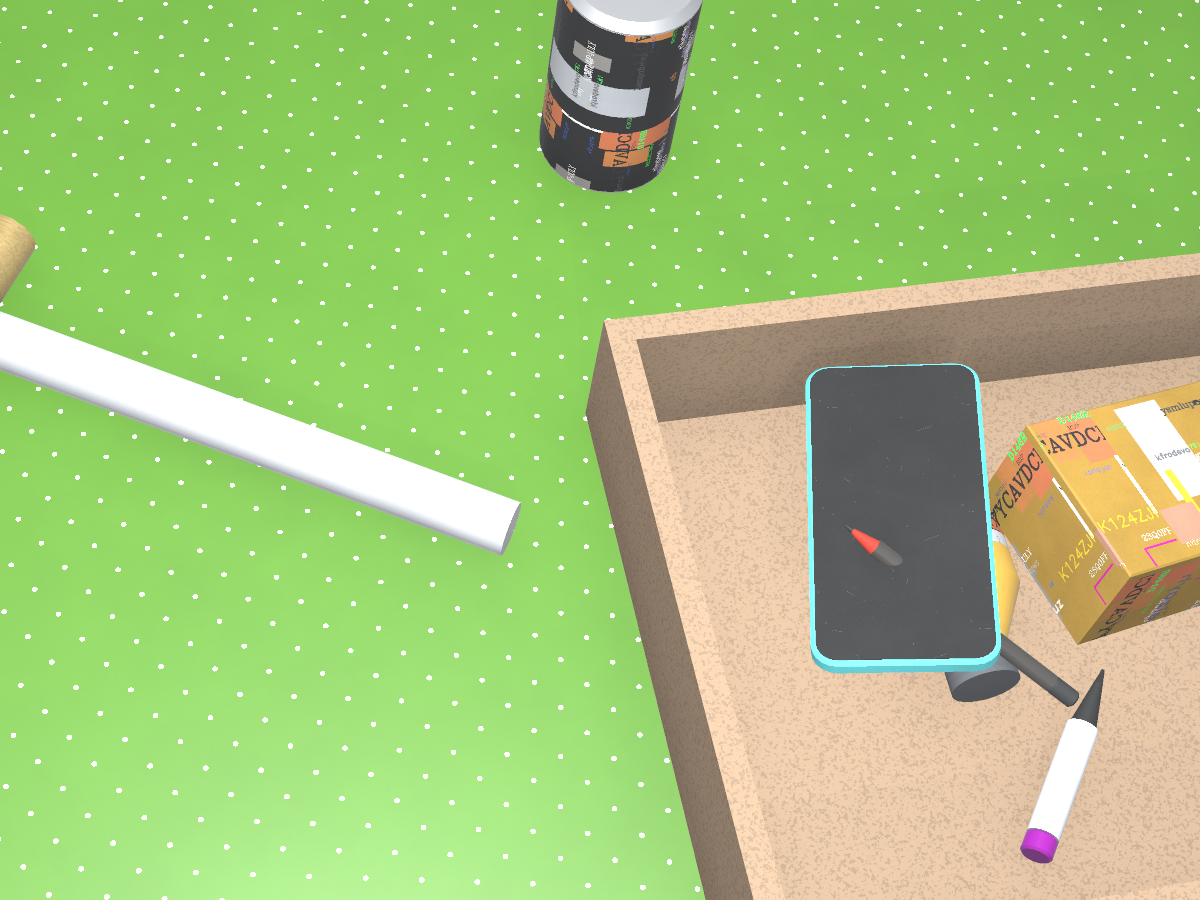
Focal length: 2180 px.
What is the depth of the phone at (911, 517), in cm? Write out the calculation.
Actual span ≈ 7.5 cm
Opposite edges: (808, 520), (990, 516)
Span in pixels = √((990 − 808)² + (520 − 516)²) = 182 px
Depth = focal length × actual span ÷ span in pixels = 2180 × 7.5 ÷ 182 = 89.8 cm
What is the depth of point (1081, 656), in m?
0.97
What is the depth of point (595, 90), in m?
1.01
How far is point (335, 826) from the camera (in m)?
0.89
